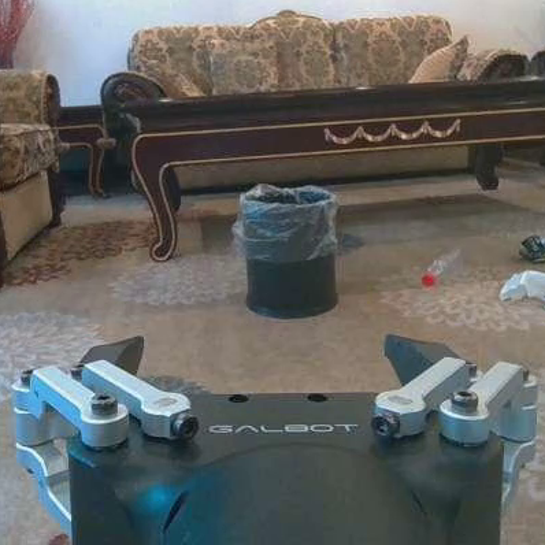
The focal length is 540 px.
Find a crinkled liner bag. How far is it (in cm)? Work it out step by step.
Location: (285, 223)
Endpoints: (236, 222), (334, 225)
Size in the image = sqrt((334 - 236)^2 + (225 - 222)^2) = 98 px
Real size ≈ 22.7 cm
Depth = focal length * real size / size in the image = 540 * 22.7 / 98 = 125.1 cm
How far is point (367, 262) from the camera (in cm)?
163.0
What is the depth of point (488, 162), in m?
2.568
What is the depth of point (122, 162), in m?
3.000
